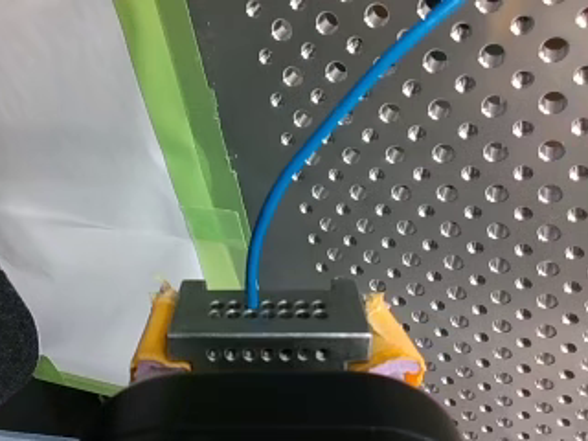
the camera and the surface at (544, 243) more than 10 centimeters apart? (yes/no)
Yes

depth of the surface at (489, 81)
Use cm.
21.5

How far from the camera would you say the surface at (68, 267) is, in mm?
432

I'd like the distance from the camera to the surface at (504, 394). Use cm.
31.5

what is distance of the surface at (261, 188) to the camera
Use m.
0.288

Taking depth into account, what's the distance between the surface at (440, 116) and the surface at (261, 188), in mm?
98

